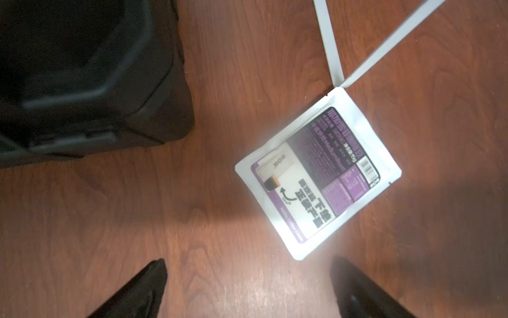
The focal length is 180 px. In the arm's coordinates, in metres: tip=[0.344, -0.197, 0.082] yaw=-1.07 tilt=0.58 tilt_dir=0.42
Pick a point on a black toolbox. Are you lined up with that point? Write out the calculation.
Black toolbox: at (94, 88)
Spot straight below the gripper: (246, 230)
Error right in the picture: about -0.049 m
Error up in the picture: about 0.067 m
Picture right, in the arm's axes = (cos(yaw), sin(yaw)) = (cos(-1.07), sin(-1.07)) = (0.480, -0.877)
Picture up, in the arm's axes = (-sin(yaw), cos(yaw)) = (0.877, 0.480)
Move = error right * picture right + error up * picture up = -0.049 * (0.480, -0.877) + 0.067 * (0.877, 0.480) = (0.035, 0.075) m
Target = tip + move = (0.344, -0.197) + (0.035, 0.075) = (0.379, -0.122) m
Length of the move = sqrt(0.035^2 + 0.075^2) = 0.083 m
Lined up (within 0.02 m)? 0.083 >= 0.02, so no
